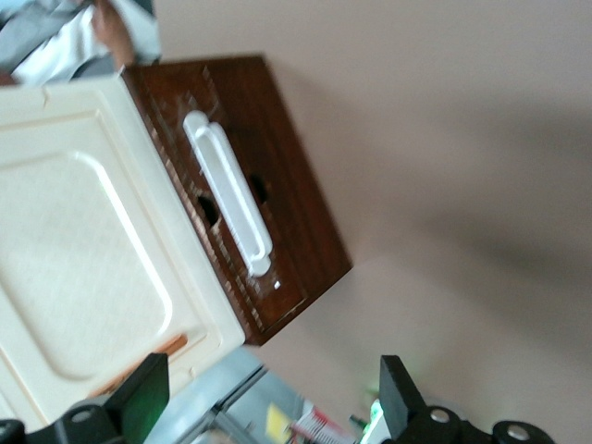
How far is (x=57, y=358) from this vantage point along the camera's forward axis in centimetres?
31.3

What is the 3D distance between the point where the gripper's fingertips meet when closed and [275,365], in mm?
810

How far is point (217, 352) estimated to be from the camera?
414 mm

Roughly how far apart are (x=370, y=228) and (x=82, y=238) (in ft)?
1.191

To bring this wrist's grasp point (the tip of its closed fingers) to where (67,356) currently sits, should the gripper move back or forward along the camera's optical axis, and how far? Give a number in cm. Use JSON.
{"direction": "forward", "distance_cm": 15.5}

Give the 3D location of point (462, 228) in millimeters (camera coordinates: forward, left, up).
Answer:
(434, -199, -1)

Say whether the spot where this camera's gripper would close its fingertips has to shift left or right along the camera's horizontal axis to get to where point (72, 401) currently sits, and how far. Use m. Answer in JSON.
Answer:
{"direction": "left", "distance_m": 0.187}

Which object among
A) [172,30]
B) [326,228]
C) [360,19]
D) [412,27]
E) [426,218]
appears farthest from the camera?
[172,30]

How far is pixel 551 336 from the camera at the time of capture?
419mm

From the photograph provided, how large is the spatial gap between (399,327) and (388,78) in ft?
1.225

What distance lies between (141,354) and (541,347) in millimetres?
461

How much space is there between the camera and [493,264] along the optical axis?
42.9cm

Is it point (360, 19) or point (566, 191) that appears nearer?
point (566, 191)

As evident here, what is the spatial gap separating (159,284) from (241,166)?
176 millimetres

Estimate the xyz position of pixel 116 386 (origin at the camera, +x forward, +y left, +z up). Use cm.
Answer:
(34.0, 17.4, -15.2)

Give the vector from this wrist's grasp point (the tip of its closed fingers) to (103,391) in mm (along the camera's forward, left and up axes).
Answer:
(169, 170, -101)

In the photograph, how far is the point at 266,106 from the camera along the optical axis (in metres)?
0.507

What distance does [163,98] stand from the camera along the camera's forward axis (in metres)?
0.401

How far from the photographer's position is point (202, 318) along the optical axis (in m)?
0.411

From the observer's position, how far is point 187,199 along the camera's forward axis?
0.406m

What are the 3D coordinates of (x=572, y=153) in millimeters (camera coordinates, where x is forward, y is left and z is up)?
(334, -256, 70)

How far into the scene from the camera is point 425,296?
51.2cm

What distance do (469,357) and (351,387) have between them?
296 millimetres

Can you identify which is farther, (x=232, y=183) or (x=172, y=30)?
(x=172, y=30)

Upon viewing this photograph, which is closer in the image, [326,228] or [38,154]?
[38,154]

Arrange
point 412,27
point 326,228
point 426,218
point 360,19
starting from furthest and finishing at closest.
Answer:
point 326,228 → point 426,218 → point 360,19 → point 412,27

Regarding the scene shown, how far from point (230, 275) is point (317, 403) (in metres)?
0.576
